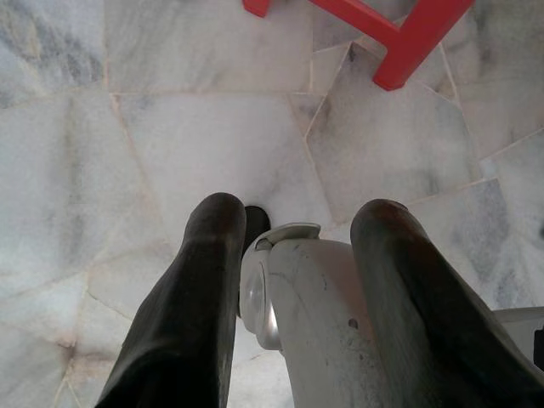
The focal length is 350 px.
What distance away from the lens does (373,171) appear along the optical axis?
25.42 inches

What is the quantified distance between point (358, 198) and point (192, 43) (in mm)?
410

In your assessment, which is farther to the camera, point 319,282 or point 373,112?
point 373,112

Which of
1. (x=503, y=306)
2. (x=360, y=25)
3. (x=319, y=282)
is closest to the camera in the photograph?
(x=319, y=282)

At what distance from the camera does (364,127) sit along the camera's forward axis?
645 millimetres

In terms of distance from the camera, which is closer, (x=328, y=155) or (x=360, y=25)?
(x=360, y=25)

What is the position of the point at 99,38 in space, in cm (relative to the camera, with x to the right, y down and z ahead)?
(-30.4, -29.2, 60.6)

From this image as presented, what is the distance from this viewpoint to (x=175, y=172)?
0.613m

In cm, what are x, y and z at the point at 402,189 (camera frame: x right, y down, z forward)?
(24.5, -2.9, 65.1)

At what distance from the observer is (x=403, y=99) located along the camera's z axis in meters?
0.654

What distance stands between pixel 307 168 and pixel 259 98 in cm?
15.4

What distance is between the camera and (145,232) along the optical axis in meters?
0.607

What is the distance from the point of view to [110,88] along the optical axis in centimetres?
60.6

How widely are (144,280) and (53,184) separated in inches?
8.88

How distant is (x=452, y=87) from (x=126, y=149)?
24.44 inches

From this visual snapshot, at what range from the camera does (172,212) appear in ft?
2.005

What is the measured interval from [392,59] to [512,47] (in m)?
0.311

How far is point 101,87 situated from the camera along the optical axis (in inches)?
23.82

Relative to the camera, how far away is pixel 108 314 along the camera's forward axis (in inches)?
23.62

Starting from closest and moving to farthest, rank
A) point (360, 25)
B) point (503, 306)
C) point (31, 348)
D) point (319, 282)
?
point (319, 282)
point (360, 25)
point (31, 348)
point (503, 306)

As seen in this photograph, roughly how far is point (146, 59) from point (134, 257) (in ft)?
1.149

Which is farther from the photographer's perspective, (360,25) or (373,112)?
(373,112)

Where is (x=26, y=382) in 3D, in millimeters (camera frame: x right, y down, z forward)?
(-415, 301, 589)
